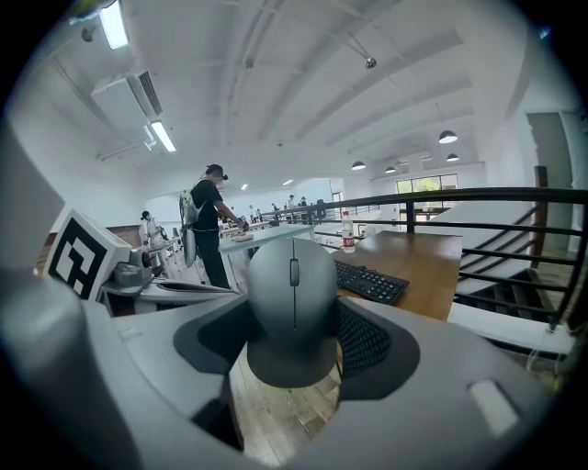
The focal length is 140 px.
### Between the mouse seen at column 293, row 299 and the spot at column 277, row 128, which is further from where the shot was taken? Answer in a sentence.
Between the spot at column 277, row 128 and the mouse seen at column 293, row 299, the one lying at greater depth is the spot at column 277, row 128.

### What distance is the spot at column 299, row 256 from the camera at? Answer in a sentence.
In this image, the depth of the spot at column 299, row 256 is roughly 0.09 m.

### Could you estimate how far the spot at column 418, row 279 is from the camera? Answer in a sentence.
Along the camera's viewing axis, the spot at column 418, row 279 is 0.36 m out.

